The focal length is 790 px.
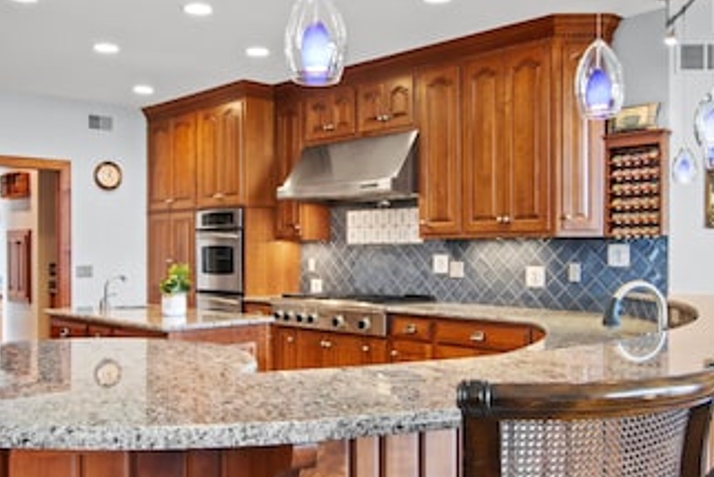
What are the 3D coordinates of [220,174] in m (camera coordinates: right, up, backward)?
(-1.14, 0.53, -6.58)

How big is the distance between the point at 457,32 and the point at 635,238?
165cm

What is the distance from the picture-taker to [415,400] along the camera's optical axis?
4.44 feet

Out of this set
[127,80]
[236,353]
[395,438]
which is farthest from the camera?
[127,80]

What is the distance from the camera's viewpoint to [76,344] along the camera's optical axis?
2397 mm

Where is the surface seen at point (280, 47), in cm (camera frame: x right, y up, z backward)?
(-51, 126, -526)

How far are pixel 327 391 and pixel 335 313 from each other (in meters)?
3.87

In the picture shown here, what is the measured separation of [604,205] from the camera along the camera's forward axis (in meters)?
4.65

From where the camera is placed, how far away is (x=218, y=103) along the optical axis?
6652 mm

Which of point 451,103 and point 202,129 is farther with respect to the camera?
point 202,129

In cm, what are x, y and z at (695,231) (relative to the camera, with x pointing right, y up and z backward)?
(193, 4, -457)

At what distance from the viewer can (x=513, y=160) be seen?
480 centimetres

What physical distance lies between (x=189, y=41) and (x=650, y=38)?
2.85 meters

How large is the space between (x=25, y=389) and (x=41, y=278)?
7016 millimetres

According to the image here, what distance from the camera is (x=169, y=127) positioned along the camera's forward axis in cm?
715

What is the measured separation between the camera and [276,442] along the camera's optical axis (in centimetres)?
121

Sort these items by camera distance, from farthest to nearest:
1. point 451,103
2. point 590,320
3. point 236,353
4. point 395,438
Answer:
1. point 451,103
2. point 590,320
3. point 236,353
4. point 395,438

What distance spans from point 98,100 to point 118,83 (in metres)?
0.76

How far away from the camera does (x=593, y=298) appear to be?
481cm

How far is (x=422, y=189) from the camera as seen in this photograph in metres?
5.32

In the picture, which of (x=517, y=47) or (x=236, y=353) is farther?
(x=517, y=47)

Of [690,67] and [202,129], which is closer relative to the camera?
[690,67]

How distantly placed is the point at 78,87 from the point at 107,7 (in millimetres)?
2165
